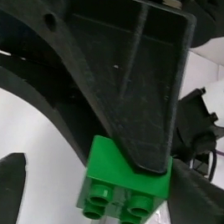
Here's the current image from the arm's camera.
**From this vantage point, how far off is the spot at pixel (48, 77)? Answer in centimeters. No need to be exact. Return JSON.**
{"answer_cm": 19}

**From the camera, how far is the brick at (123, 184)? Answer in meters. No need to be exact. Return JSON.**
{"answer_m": 0.12}

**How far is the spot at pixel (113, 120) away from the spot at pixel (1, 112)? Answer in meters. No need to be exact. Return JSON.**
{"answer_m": 0.45}

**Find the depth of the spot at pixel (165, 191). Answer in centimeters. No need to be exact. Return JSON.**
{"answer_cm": 12}

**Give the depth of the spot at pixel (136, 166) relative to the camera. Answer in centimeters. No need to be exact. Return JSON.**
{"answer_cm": 12}

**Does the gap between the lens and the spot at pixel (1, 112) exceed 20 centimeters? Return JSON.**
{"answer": true}

